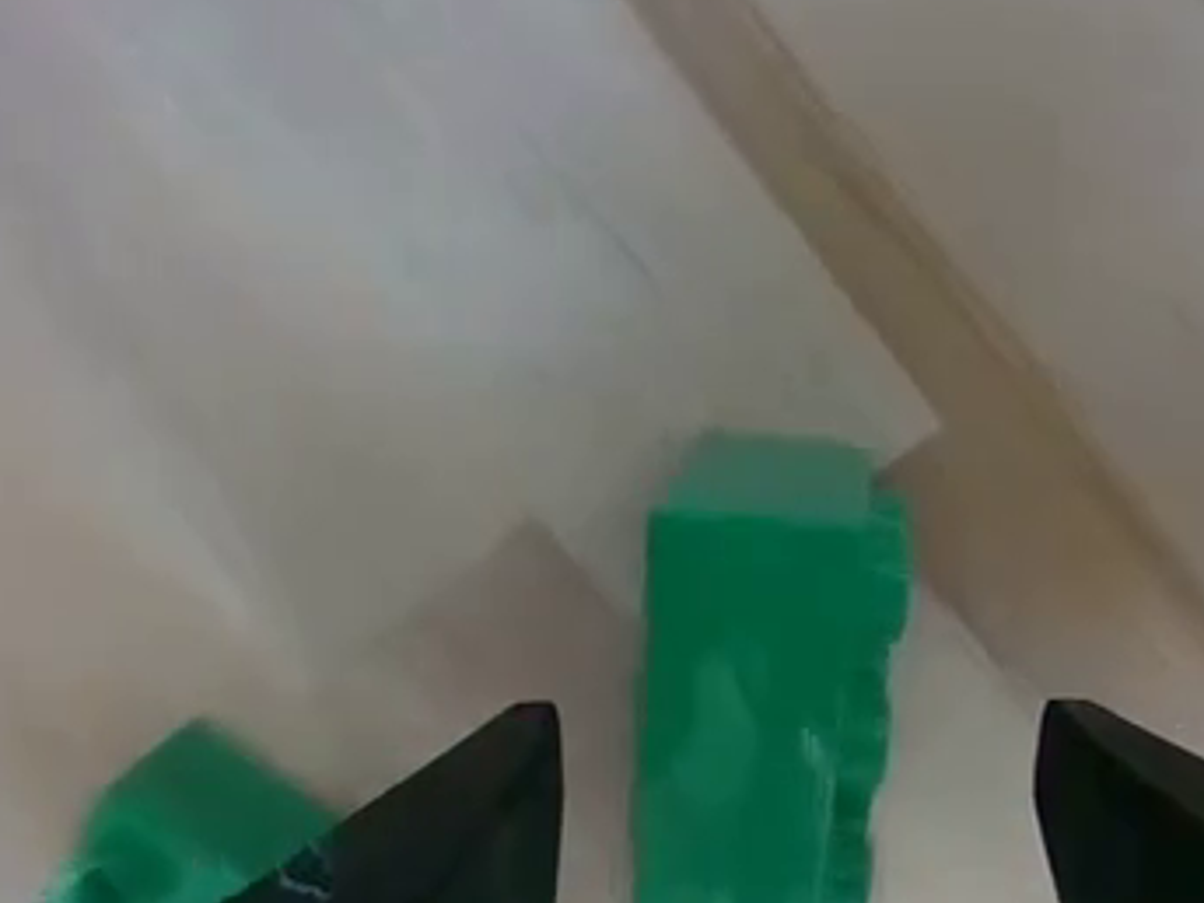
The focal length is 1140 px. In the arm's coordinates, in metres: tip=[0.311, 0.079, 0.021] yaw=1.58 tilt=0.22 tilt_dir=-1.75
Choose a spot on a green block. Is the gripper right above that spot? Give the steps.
Green block: at (761, 785)
Going straight down, the gripper lands at: (830, 757)
Offset right in the picture ≈ -0.006 m
Offset up in the picture ≈ -0.002 m
Picture right, in the arm's axes = (cos(yaw), sin(yaw)) = (cos(1.58), sin(1.58)) = (-0.009, 1.000)
Picture up, in the arm's axes = (-sin(yaw), cos(yaw)) = (-1.000, -0.009)
Move = offset right × picture right + offset up × picture up = -0.006 × (-0.009, 1.000) + (-0.002) × (-1.000, -0.009) = (0.002, -0.006) m
New position = tip + move = (0.311, 0.079) + (0.002, -0.006) = (0.313, 0.073) m
Distance to move = √(0.002² + (-0.006)²) = 0.006 m
Lined up (within 0.02 m)? 0.006 < 0.02, so yes
